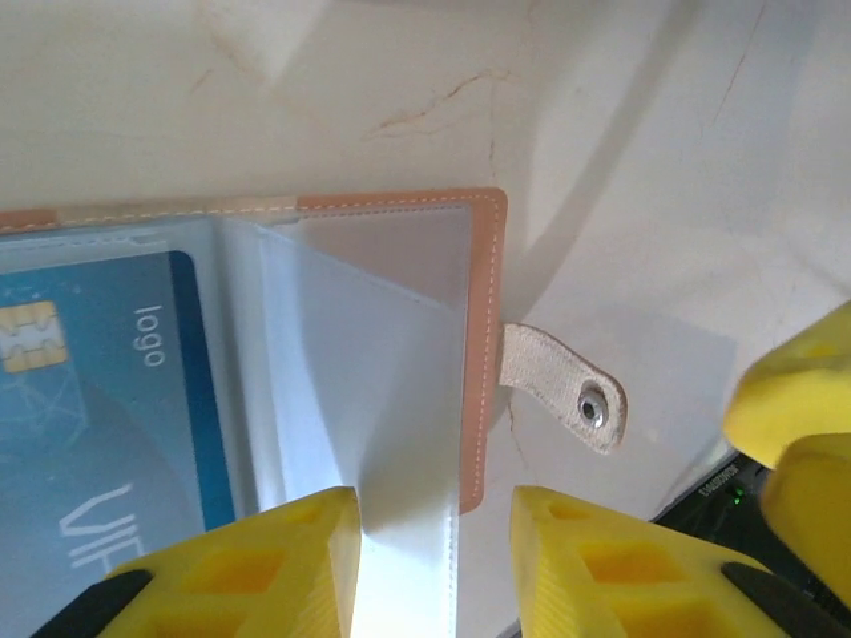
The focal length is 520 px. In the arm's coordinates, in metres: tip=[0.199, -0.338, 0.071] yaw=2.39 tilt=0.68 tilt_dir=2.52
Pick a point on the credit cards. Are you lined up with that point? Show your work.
Credit cards: pixel (93, 400)
Going straight down, the gripper lands at: (302, 399)
Error right in the picture ≈ -0.044 m
Error up in the picture ≈ 0.022 m
Picture right, in the arm's axes = (cos(yaw), sin(yaw)) = (cos(2.39), sin(2.39)) = (-0.731, 0.683)
Picture up, in the arm's axes = (-sin(yaw), cos(yaw)) = (-0.683, -0.731)
Move = error right · picture right + error up · picture up = -0.044 · (-0.731, 0.683) + 0.022 · (-0.683, -0.731) = (0.017, -0.046) m
New position = tip + move = (0.199, -0.338) + (0.017, -0.046) = (0.216, -0.384) m
Length of the move = √(0.017² + (-0.046)²) = 0.049 m
Lined up (within 0.02 m)? 0.049 ≥ 0.02, so no
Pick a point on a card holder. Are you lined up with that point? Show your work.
Card holder: pixel (482, 334)
Going straight down, the gripper lands at: (302, 399)
Error right in the picture ≈ 0.053 m
Error up in the picture ≈ 0.006 m
Picture right, in the arm's axes = (cos(yaw), sin(yaw)) = (cos(2.39), sin(2.39)) = (-0.731, 0.683)
Picture up, in the arm's axes = (-sin(yaw), cos(yaw)) = (-0.683, -0.731)
Move = error right · picture right + error up · picture up = 0.053 · (-0.731, 0.683) + 0.006 · (-0.683, -0.731) = (-0.043, 0.032) m
New position = tip + move = (0.199, -0.338) + (-0.043, 0.032) = (0.156, -0.306) m
Length of the move = √((-0.043)² + 0.032²) = 0.054 m
Lined up (within 0.02 m)? 0.054 ≥ 0.02, so no
